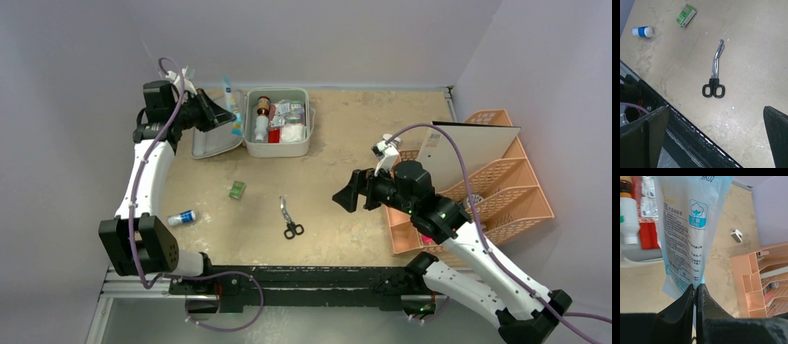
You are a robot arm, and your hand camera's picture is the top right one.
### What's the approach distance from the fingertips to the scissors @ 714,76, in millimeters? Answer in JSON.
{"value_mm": 201}

